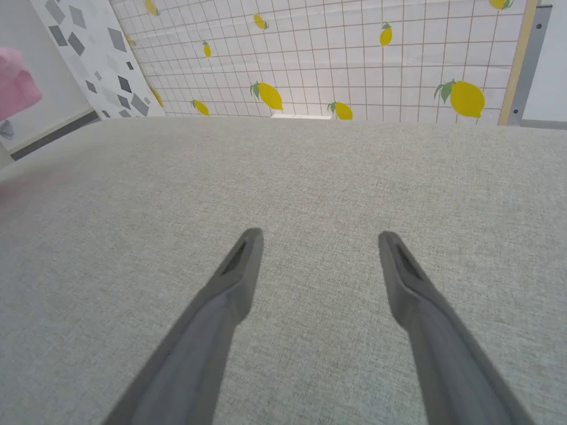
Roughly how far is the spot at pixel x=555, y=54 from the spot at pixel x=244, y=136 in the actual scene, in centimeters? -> 73.7 cm
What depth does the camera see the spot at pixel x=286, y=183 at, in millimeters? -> 256 mm
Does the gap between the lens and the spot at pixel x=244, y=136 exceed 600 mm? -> no
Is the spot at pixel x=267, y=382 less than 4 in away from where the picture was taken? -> no
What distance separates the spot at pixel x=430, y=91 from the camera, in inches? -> 25.0 in
